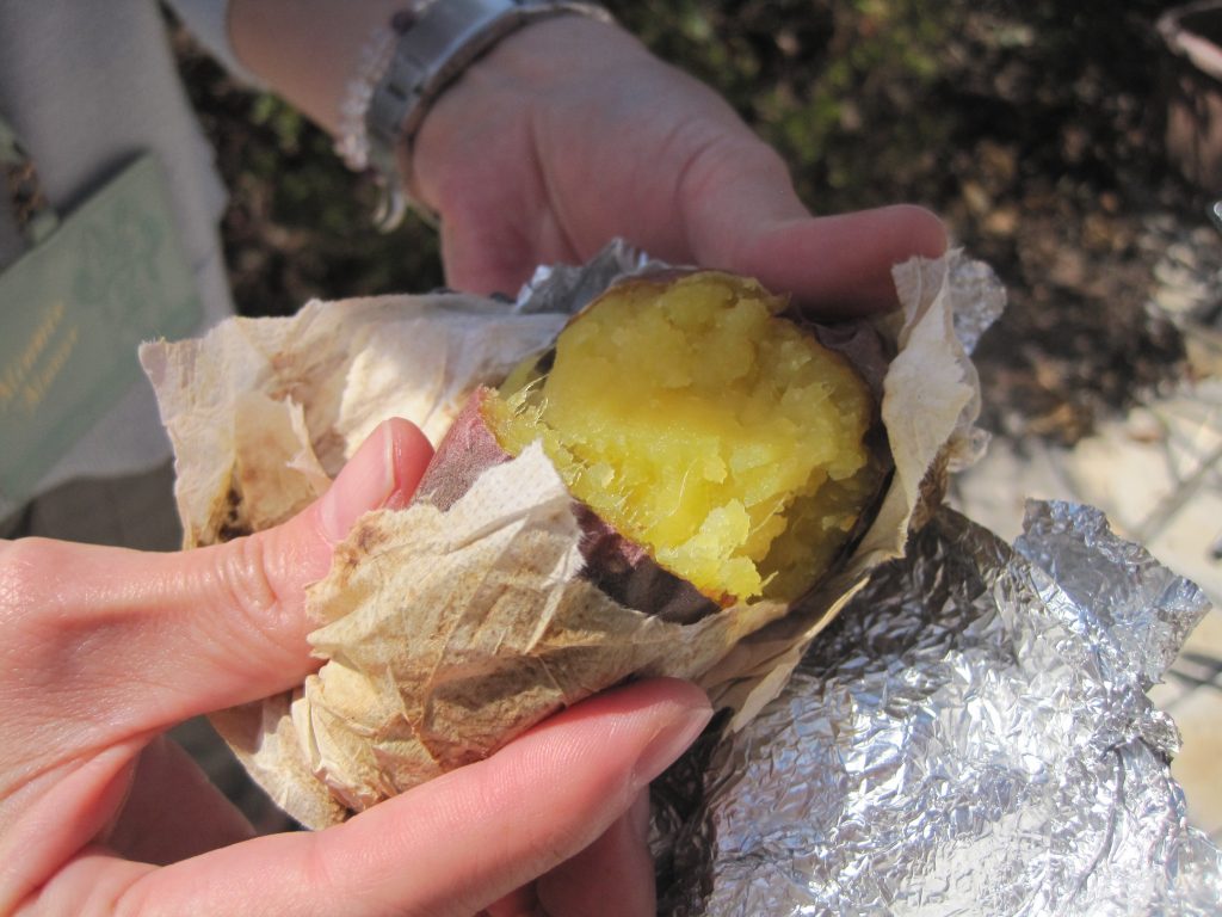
**Question:** Check whether the roasted sweet potato measures more than 29 millimeters from side to side.
1: Yes
2: No
**Answer:** 1

**Question:** For this image, determine the depth of the roasted sweet potato.
1: 65 millimeters
2: 129 millimeters
3: 253 millimeters
**Answer:** 3

